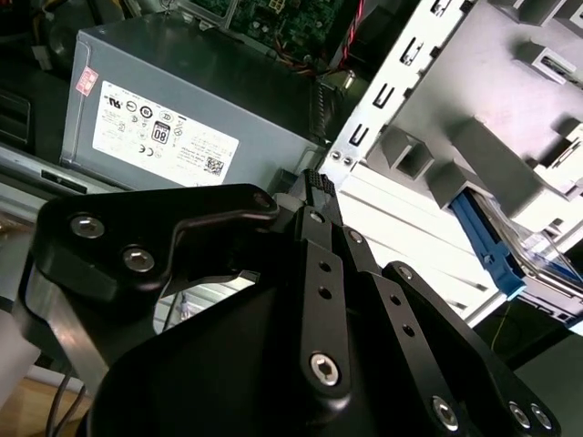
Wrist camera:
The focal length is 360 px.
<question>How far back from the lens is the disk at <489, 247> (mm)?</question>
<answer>The range from the camera to the disk at <489, 247> is 283 millimeters.</answer>
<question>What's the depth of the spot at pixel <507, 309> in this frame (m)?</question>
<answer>In this image, the depth of the spot at pixel <507, 309> is roughly 1.578 meters.</answer>
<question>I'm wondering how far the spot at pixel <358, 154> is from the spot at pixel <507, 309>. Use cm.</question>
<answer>Measured point to point, the spot at pixel <507, 309> and the spot at pixel <358, 154> are 172.9 centimeters apart.</answer>
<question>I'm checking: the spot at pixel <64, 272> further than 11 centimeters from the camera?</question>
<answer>no</answer>
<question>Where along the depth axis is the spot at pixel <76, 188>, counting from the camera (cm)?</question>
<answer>From the lens, the spot at pixel <76, 188> is about 21.5 centimeters away.</answer>
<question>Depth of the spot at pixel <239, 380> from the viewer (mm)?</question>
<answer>Along the camera's viewing axis, the spot at pixel <239, 380> is 64 millimeters out.</answer>
